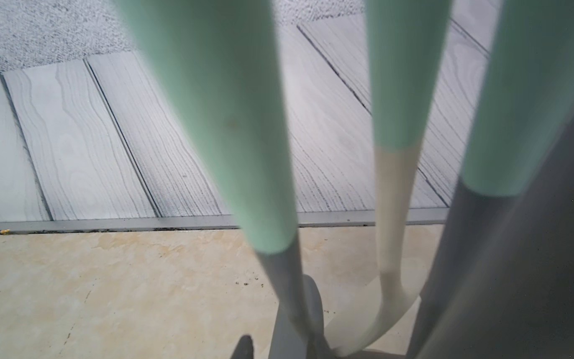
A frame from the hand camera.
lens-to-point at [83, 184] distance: 438mm
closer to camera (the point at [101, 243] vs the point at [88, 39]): the point at [88, 39]
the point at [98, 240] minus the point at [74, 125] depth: 81mm
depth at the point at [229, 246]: 404mm
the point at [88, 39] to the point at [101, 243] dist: 292mm
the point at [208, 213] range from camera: 446mm
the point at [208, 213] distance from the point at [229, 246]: 71mm
